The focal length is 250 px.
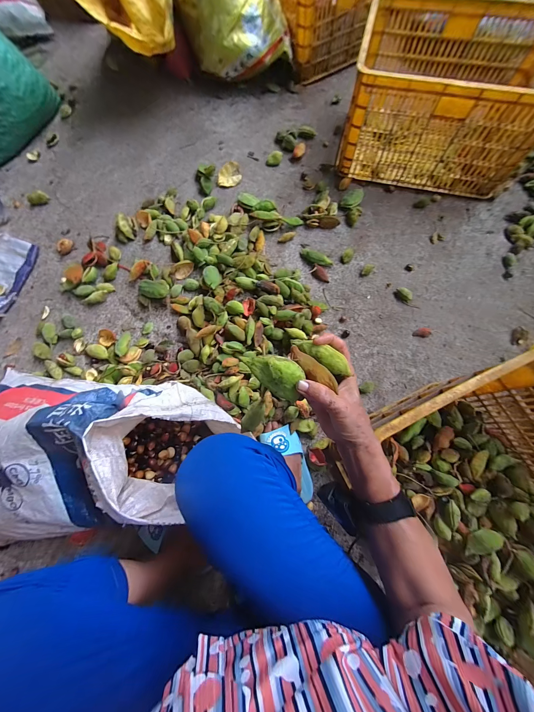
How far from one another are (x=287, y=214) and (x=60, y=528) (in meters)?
1.152

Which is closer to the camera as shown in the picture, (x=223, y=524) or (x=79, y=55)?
(x=223, y=524)

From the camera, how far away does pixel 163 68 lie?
1.238m

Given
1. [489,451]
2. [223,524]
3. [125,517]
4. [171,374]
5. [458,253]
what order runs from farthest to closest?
[458,253] → [171,374] → [489,451] → [125,517] → [223,524]

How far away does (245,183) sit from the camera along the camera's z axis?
1018mm

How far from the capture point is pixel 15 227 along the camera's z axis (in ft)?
3.342

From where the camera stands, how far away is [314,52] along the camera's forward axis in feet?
3.603

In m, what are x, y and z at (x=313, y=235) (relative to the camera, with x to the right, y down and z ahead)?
(0.173, -0.447, 0.945)

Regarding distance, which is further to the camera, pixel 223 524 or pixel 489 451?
pixel 489 451

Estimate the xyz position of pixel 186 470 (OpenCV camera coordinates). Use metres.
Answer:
(-0.095, 0.135, 0.300)

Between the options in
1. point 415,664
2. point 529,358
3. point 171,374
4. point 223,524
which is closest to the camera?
point 415,664

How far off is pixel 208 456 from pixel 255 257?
2.289 feet

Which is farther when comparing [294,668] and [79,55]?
[79,55]

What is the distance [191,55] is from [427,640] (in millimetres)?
1820

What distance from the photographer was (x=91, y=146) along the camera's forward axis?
1.131 meters

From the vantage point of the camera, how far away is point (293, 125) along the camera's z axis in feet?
3.587

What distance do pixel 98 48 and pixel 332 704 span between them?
2.310m

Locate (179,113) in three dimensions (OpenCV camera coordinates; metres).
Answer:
(-0.395, -1.087, 1.141)

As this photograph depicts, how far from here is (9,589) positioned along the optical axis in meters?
0.332

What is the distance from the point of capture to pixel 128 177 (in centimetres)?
105.6

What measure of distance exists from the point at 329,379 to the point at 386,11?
133.5cm

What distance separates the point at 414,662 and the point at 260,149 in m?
1.423

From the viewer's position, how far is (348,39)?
1110 millimetres
